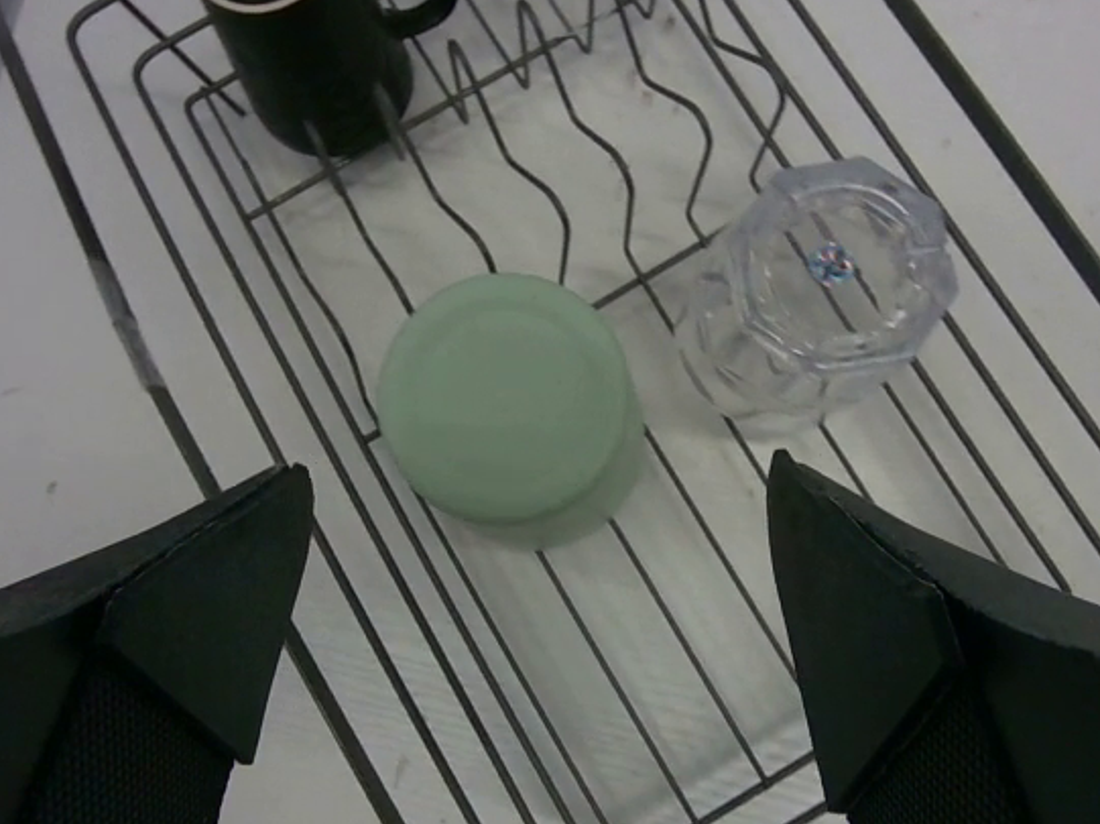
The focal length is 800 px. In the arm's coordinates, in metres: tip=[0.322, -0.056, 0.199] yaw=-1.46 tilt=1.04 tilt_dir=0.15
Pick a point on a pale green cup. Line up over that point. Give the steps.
Pale green cup: at (509, 414)
Spot straight below the gripper: (545, 531)
Gap right in the image ≈ -0.007 m
Gap up in the image ≈ 0.026 m
Image right, in the arm's axes = (cos(yaw), sin(yaw)) = (cos(-1.46), sin(-1.46)) = (0.111, -0.994)
Image up, in the arm's axes = (-sin(yaw), cos(yaw)) = (0.994, 0.111)
Move = gap right * image right + gap up * image up = -0.007 * (0.111, -0.994) + 0.026 * (0.994, 0.111) = (0.025, 0.010) m
New position = tip + move = (0.322, -0.056) + (0.025, 0.010) = (0.347, -0.046) m
Length of the move = sqrt(0.025^2 + 0.010^2) = 0.027 m
Already lined up (within 0.02 m)? 0.027 >= 0.02, so no
